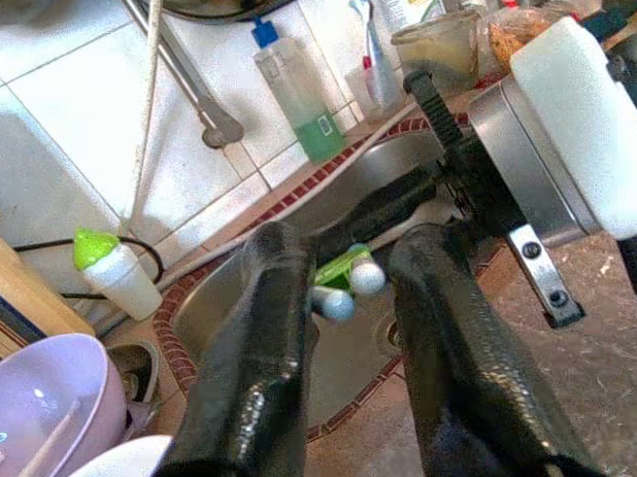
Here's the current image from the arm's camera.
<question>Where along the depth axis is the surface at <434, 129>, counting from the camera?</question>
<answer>15.5 cm</answer>
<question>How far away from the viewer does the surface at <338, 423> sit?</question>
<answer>22.1 cm</answer>
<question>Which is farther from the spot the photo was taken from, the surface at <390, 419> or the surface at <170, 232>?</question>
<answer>the surface at <170, 232></answer>
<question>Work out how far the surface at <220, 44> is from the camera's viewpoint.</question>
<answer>56.8 cm</answer>
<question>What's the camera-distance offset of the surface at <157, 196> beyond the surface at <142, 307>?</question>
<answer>9.1 cm</answer>
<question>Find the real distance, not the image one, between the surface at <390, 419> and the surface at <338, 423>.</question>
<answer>3.0 cm</answer>
